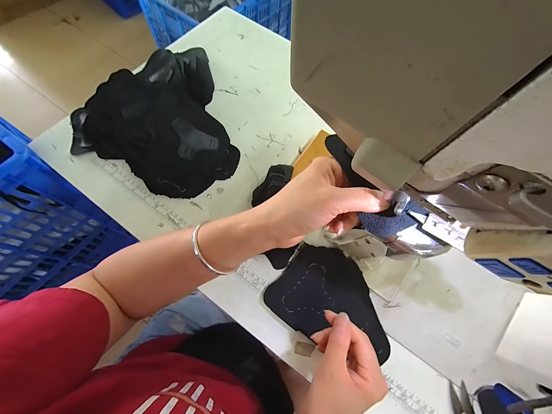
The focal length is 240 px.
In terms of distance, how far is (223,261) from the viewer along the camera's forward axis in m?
0.25

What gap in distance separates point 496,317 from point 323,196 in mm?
368

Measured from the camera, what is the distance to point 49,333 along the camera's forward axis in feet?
0.62

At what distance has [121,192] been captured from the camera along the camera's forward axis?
418 millimetres

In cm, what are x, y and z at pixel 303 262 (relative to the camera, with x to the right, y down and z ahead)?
(4.2, 8.5, 37.1)

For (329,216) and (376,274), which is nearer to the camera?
(329,216)

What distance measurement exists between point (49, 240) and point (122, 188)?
0.882ft

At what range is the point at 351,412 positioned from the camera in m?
0.23

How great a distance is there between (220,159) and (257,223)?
0.27 metres

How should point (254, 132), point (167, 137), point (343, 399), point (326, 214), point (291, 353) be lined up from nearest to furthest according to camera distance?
point (326, 214), point (343, 399), point (291, 353), point (167, 137), point (254, 132)

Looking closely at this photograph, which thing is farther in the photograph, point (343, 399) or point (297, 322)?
point (297, 322)

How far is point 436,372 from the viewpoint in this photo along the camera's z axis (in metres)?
0.34

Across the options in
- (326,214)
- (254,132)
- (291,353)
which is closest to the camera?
(326,214)

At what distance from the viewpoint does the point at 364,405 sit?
23.2 cm

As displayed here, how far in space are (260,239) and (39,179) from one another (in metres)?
0.45

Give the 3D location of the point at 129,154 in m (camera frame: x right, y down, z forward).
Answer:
(-0.250, -0.090, 0.409)

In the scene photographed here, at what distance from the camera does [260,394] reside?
1.328ft

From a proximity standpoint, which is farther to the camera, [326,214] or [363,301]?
[363,301]

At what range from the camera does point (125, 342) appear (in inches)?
19.92

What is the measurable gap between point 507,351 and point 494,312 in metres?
0.05

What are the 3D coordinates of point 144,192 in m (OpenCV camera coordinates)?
(-0.226, -0.025, 0.413)

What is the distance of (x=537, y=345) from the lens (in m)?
0.30

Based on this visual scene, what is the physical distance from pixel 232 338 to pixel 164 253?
0.862 feet
